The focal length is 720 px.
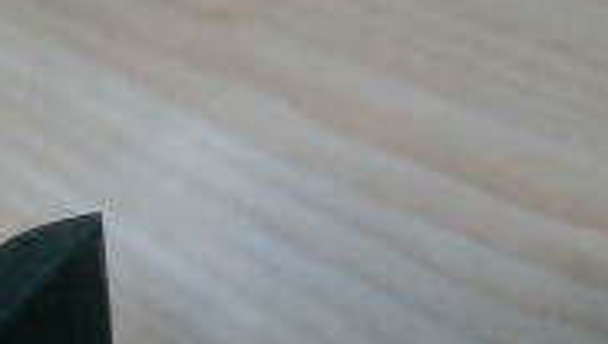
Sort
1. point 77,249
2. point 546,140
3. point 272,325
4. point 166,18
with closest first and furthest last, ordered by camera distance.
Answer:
point 77,249
point 272,325
point 546,140
point 166,18

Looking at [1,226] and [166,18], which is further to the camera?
[166,18]

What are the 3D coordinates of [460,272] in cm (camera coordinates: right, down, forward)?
(2.9, 1.9, 13.1)

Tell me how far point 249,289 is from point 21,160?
0.192ft

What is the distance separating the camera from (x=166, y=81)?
0.16 meters

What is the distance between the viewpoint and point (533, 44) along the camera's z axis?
0.17 m

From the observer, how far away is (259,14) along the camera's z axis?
177mm

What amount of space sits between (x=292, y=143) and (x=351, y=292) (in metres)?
0.04

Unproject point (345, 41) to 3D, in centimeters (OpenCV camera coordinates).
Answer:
(1.0, -3.0, 17.0)

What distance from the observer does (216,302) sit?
0.13 meters

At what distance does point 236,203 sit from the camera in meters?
0.14

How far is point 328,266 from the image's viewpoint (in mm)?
133

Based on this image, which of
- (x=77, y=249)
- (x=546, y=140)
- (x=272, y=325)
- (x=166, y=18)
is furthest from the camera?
(x=166, y=18)

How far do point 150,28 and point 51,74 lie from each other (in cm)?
2.6

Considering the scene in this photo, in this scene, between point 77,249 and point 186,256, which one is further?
point 186,256

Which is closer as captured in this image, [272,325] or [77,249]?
[77,249]

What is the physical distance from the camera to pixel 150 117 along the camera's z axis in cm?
15.8

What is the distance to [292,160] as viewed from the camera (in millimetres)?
149

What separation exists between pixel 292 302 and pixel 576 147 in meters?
0.07

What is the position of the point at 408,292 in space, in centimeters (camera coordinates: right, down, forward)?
(1.9, 2.2, 12.9)

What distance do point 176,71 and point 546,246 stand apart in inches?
3.51

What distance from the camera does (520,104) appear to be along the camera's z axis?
156 mm
